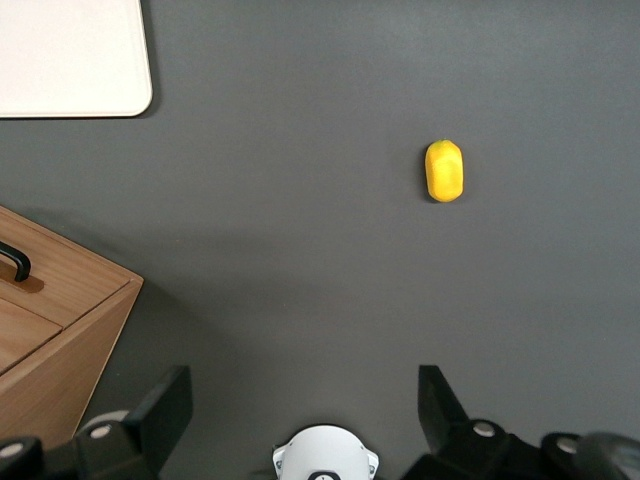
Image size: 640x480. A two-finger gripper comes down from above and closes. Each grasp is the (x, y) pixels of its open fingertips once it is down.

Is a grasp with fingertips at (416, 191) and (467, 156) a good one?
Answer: Yes

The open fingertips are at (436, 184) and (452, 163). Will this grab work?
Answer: No

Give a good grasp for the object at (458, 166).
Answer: [[412, 177], [469, 161]]

